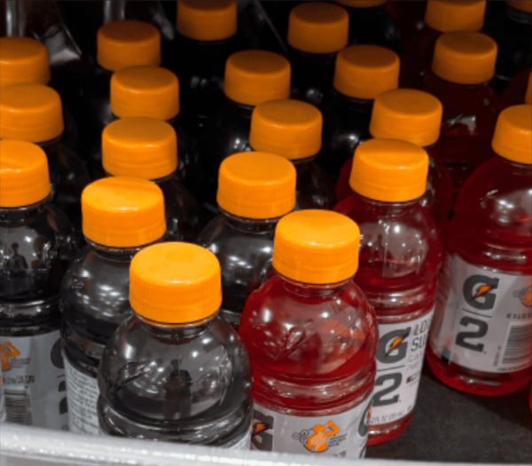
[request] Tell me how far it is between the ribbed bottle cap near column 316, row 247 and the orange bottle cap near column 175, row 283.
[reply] 7.7 centimeters
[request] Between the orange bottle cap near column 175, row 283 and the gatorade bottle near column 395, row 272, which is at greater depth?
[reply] the gatorade bottle
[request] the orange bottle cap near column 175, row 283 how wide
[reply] 4.2 centimeters
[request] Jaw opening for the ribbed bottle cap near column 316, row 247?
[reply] 4.1 centimeters
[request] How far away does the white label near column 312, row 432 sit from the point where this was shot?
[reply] 74.7 centimeters
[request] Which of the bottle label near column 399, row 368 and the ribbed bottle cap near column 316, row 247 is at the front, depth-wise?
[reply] the ribbed bottle cap
